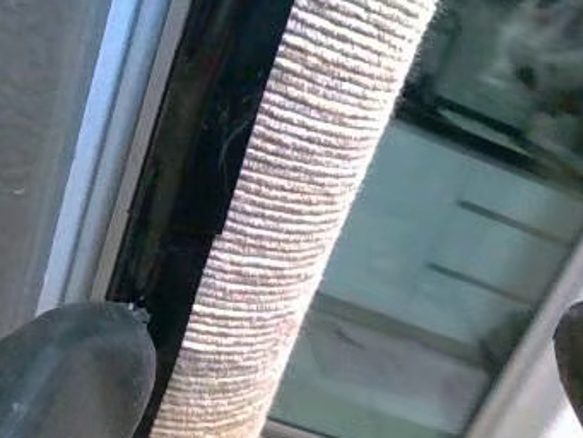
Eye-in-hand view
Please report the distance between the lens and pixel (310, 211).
The camera is 106 mm from pixel (310, 211).
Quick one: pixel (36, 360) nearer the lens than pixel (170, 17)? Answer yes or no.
yes
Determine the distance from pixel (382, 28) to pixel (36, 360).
61 mm
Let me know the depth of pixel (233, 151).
I'd estimate 99 mm.
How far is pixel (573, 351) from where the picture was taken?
Pixel (573, 351) sits about 97 mm away.
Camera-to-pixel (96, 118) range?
Pixel (96, 118) sits about 102 mm away.
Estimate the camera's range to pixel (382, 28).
About 97 mm.
